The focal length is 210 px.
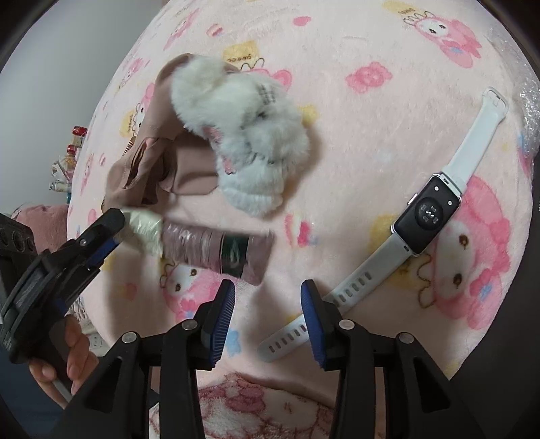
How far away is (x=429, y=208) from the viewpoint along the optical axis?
3.06 inches

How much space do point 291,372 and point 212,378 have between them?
76 mm

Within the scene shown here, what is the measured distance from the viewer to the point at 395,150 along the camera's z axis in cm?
9.1

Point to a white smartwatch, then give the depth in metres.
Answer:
(425,212), 0.079 metres

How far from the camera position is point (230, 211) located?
128 mm

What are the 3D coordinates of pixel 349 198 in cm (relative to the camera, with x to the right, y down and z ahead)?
(4.4, -1.7, 10.6)

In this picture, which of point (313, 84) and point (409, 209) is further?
point (313, 84)

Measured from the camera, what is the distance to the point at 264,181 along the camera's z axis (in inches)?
3.84

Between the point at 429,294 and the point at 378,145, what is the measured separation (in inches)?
3.40

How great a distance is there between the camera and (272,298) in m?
0.12

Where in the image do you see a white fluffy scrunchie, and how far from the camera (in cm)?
[243,148], 9.4 cm

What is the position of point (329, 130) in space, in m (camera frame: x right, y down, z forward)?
(0.037, -0.059, 0.108)

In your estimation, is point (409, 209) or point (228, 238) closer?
point (409, 209)

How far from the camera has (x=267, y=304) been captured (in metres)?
0.13

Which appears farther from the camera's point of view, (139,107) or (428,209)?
(139,107)

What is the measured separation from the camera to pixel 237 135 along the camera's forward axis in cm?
9.1

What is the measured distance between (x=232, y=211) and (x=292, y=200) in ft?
0.12

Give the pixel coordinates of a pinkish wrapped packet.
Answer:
(219, 250)

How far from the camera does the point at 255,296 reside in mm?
131
